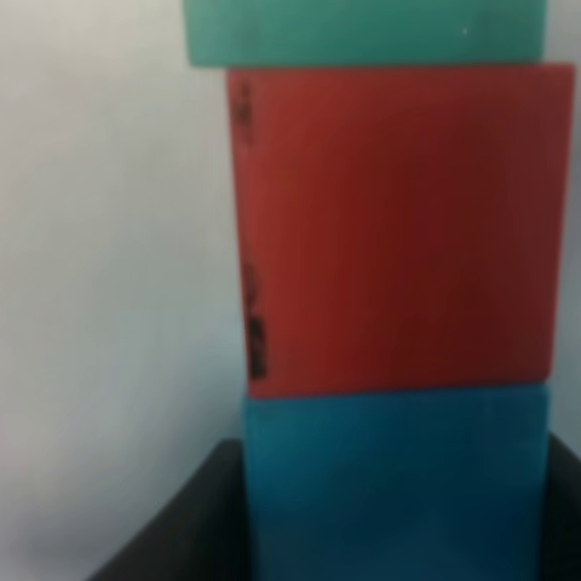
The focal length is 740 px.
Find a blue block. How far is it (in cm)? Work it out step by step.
Position in the image: (392, 487)
Opposite edges: (247, 483), (544, 483)
Apparent size = 544 - 247 = 297 px
Actual size ≈ 4.1 cm
Distance = focal length × actual size / apparent size = 740 × 4.1 / 297 = 10.2 cm
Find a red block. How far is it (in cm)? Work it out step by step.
Position in the image: (401, 196)
Opposite edges: (238, 233), (560, 228)
Apparent size = √((560 - 238)² + (233 - 228)²) = 322 px
Actual size ≈ 4.1 cm
Distance = focal length × actual size / apparent size = 740 × 4.1 / 322 = 9.4 cm
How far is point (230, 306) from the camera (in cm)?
12.2
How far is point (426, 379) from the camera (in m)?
0.10
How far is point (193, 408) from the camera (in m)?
0.12
